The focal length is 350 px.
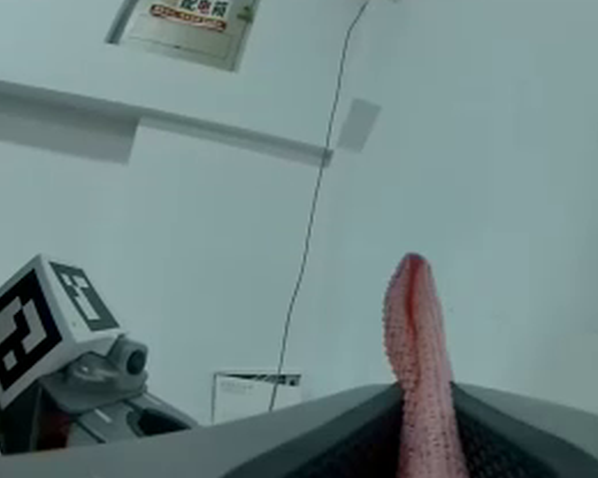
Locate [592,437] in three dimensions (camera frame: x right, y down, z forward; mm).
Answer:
(57, 44, 50)

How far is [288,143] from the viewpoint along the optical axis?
1208mm

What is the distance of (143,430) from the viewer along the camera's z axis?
0.223 m

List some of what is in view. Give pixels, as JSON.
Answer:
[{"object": "cloth", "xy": [415, 373]}]

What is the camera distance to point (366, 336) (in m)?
0.968

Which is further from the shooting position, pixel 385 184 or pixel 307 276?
pixel 307 276

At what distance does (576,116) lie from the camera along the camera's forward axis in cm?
38.4

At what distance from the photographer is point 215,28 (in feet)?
3.921

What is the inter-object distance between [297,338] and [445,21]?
3.611ft

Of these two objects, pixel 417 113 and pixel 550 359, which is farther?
pixel 417 113

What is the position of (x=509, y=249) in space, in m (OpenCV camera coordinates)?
(0.344, 0.022, 0.503)

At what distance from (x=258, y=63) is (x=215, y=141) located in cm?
31.6

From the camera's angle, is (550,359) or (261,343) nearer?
(550,359)

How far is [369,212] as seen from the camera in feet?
3.489

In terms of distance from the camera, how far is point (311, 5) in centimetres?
124.1

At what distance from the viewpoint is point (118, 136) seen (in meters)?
1.187

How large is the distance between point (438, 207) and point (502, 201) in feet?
0.651

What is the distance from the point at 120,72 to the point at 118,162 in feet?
0.945
